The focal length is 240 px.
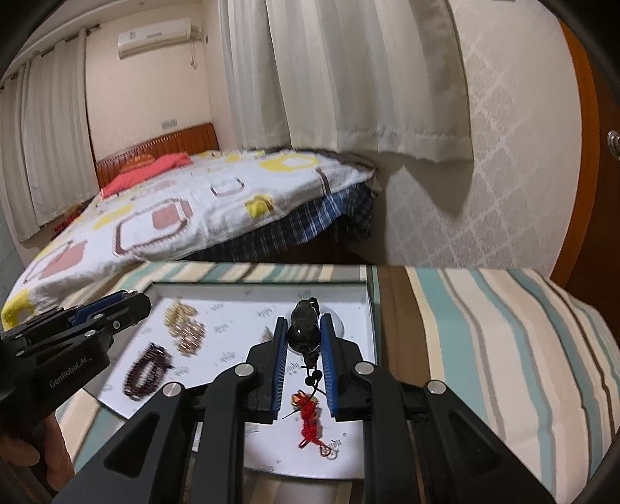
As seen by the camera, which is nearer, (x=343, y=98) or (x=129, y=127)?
(x=343, y=98)

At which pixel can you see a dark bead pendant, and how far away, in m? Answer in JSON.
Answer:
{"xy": [303, 330], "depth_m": 0.116}

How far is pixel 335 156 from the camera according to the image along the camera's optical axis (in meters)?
0.919

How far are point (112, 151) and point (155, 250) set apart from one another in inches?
89.18

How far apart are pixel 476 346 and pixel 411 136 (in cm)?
60.3

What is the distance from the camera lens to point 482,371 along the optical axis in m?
0.174

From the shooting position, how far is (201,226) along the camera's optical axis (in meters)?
0.609

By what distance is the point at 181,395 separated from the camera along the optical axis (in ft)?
0.188

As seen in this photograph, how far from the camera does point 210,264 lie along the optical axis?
0.458 meters

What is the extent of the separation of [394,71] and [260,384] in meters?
0.780

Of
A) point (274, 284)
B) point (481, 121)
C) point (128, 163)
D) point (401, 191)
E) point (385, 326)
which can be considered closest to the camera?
point (385, 326)

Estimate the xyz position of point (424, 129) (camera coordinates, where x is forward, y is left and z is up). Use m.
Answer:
(0.499, -0.328, 0.366)

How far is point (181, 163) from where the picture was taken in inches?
68.28

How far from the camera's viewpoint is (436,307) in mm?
265

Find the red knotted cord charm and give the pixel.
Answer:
(309, 425)

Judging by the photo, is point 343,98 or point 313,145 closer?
point 343,98

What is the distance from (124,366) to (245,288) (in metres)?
0.204

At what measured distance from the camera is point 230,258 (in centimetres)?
69.1

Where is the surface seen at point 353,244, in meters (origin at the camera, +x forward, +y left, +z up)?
(1.139, -0.250, 0.103)
